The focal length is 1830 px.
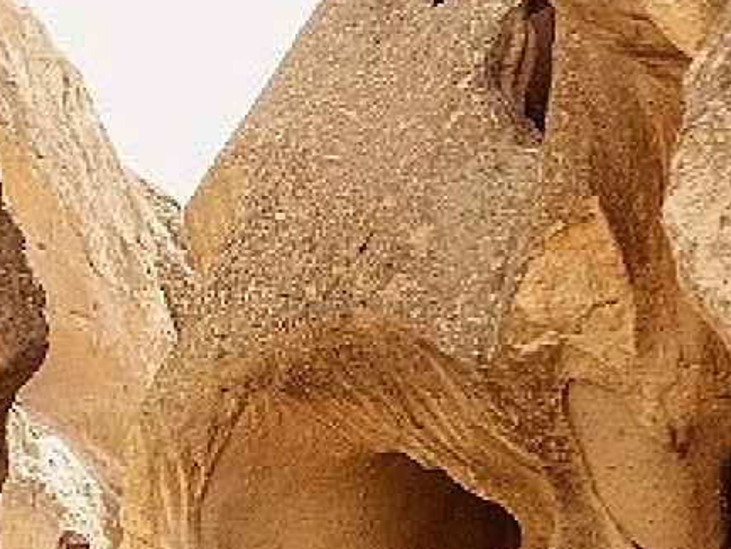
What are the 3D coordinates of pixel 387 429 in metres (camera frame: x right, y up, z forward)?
(0.08, -0.60, 7.02)

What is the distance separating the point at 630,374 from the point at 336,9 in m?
2.44

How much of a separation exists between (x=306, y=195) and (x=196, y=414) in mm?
1047

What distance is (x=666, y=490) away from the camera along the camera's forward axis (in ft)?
20.2

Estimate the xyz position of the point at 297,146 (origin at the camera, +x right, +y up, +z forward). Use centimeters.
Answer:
(-27, 51, 729)

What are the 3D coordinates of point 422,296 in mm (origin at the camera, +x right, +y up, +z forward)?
(198, -77, 6382)

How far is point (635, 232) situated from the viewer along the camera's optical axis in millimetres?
6107

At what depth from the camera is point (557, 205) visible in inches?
239

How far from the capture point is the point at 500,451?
21.5 feet

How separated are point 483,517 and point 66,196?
4734 millimetres

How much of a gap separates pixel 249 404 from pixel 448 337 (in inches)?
51.7

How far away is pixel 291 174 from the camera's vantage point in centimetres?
723

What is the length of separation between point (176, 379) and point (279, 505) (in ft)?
2.38

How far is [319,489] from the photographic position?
25.9 ft

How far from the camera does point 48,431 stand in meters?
12.1

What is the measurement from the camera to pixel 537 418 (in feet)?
20.3

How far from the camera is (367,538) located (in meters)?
8.08

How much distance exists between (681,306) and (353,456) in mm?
2167
